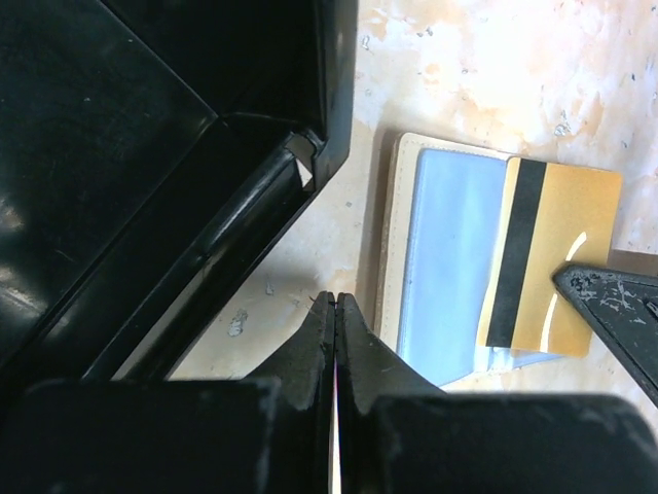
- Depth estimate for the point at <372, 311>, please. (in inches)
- 6.7 inches
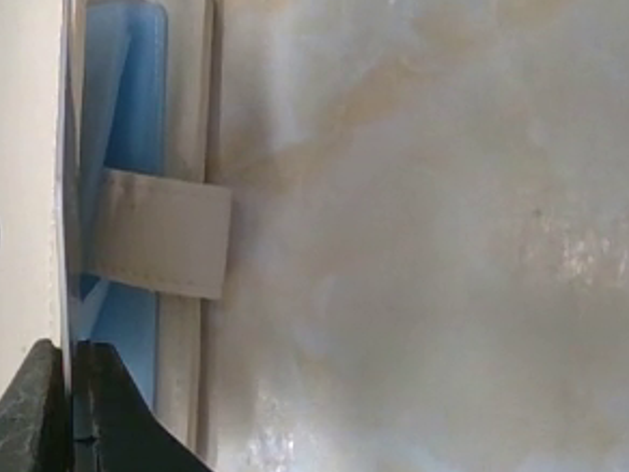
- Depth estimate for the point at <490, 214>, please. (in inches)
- 6.5 inches
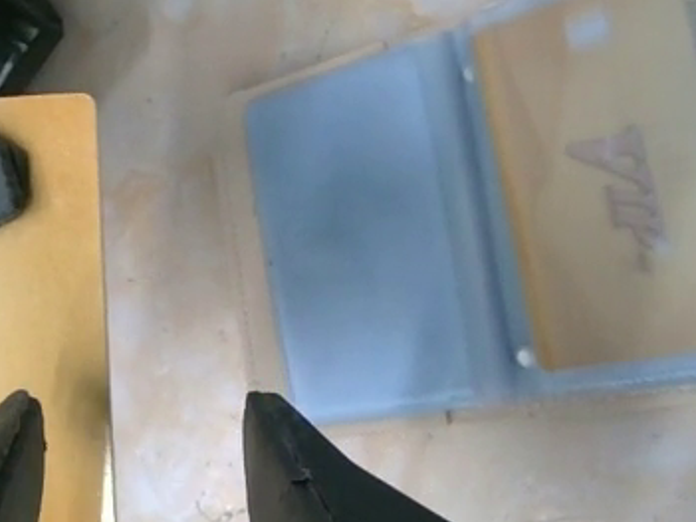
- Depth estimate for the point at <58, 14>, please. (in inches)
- 12.1 inches
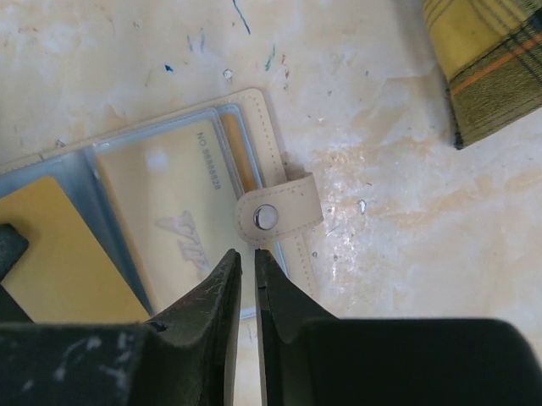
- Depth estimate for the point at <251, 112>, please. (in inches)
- 6.4 inches
